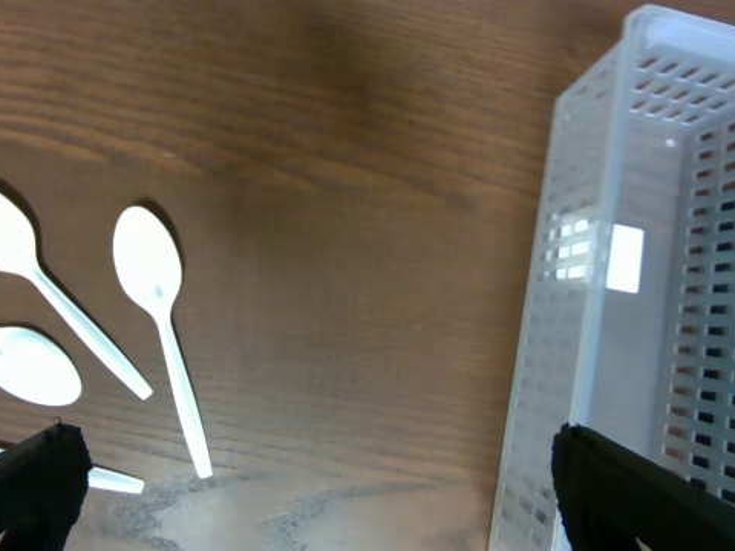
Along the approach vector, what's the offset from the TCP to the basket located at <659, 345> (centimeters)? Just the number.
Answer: 21.4
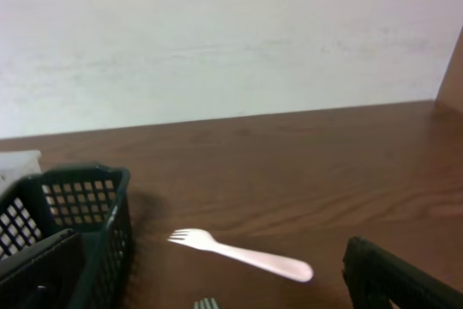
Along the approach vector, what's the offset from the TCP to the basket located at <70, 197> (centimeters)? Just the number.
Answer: 20.2
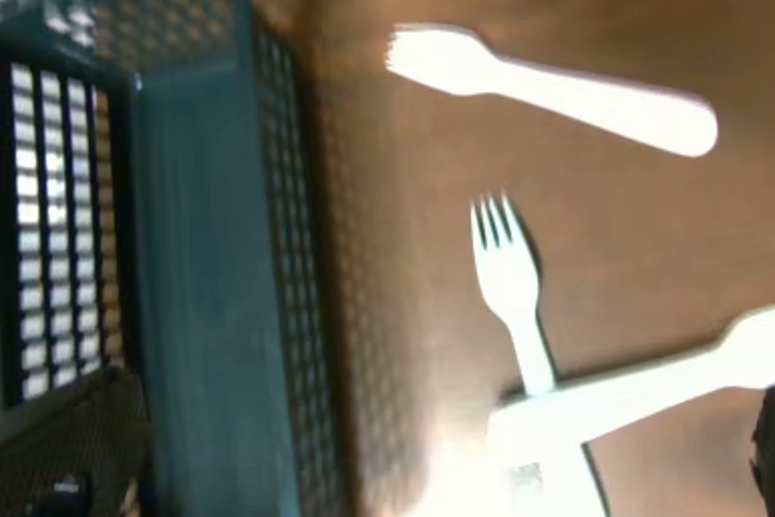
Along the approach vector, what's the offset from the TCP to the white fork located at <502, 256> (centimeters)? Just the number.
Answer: 19.6
